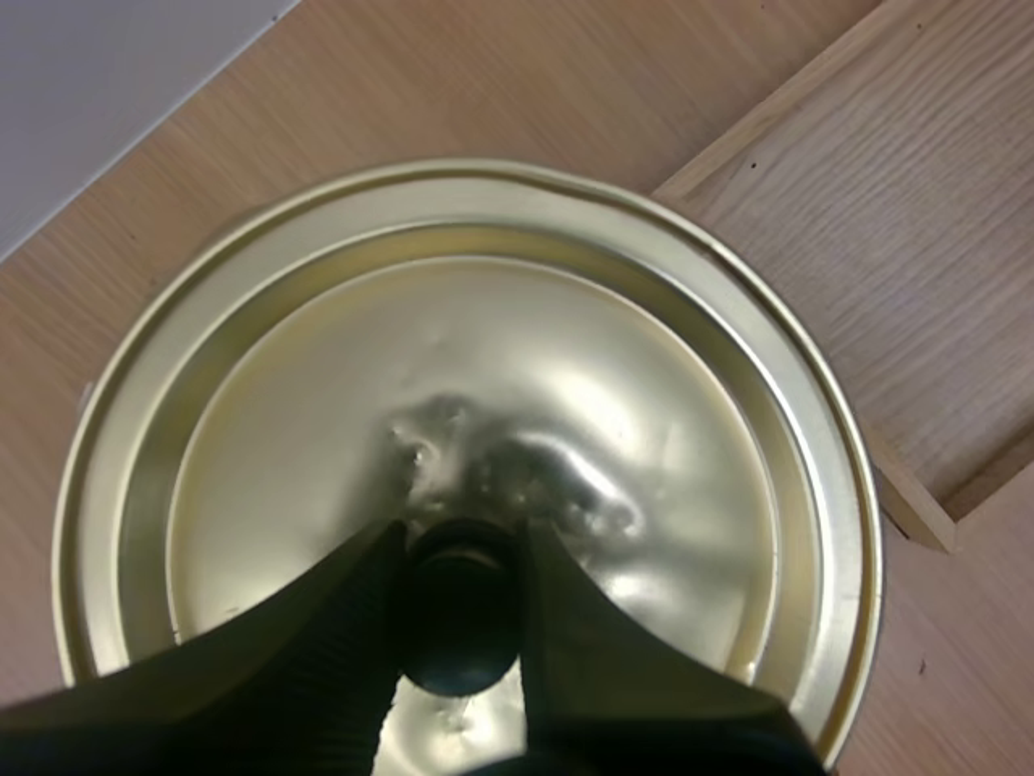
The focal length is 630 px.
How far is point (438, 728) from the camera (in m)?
0.137
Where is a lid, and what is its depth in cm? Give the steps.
Pixel: (428, 340)
Edge pixels: (91, 399), (872, 486)
Size in the image = √((872 - 91)² + (486 - 399)²) = 786 px
True size ≈ 16.2 cm
Depth = focal length · true size / size in the image = 630 · 16.2 / 786 = 13.0 cm
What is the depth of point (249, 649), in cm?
7.3
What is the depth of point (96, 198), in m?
0.242
